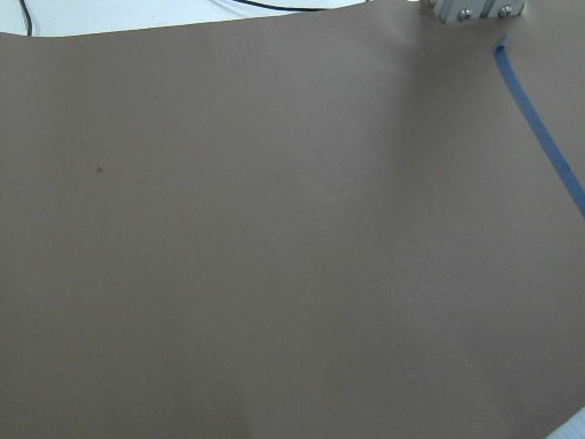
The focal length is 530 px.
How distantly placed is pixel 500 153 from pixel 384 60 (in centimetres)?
10.2

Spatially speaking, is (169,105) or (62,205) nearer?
(62,205)

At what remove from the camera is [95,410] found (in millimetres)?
235

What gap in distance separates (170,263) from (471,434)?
6.67 inches

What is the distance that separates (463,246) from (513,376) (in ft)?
0.24

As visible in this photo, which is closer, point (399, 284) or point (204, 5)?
point (399, 284)

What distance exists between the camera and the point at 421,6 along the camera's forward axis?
1.315 ft

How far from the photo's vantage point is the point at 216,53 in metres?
0.36

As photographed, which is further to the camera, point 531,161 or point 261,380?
point 531,161

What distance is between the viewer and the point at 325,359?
0.853 feet

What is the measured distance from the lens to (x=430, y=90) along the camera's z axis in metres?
0.37

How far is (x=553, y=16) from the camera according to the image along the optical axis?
1.375 ft

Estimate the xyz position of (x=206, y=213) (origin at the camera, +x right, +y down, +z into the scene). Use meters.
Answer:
(-0.048, -0.004, 0.297)

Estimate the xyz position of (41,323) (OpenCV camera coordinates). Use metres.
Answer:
(-0.122, 0.051, 0.254)

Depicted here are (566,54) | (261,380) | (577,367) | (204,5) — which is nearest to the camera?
(261,380)

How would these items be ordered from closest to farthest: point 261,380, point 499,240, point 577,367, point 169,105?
point 261,380
point 577,367
point 499,240
point 169,105

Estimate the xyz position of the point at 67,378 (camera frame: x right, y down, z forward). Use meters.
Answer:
(-0.105, 0.074, 0.242)

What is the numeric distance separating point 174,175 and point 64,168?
6.2 cm

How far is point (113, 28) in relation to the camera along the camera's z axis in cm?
52.1

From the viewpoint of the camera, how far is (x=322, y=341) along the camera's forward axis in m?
0.27

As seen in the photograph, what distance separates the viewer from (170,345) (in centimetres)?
25.5

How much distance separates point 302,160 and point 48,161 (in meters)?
0.15

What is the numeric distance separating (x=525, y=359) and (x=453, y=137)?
0.14 metres
